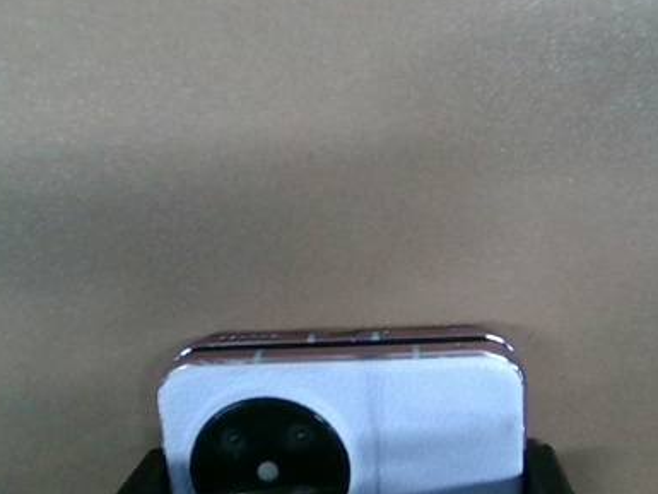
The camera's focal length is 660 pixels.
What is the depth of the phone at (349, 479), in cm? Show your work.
Physical size ~ 6.7 cm
Endpoints: (172, 482), (520, 478)
Size in pixels = sqrt((520 - 172)**2 + (482 - 478)**2) = 348 px
Distance from the camera = focal length * physical size / size in pixels = 660 * 6.7 / 348 = 12.7 cm
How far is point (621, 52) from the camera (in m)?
0.131
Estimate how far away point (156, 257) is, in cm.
13.9
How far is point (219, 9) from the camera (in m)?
0.130
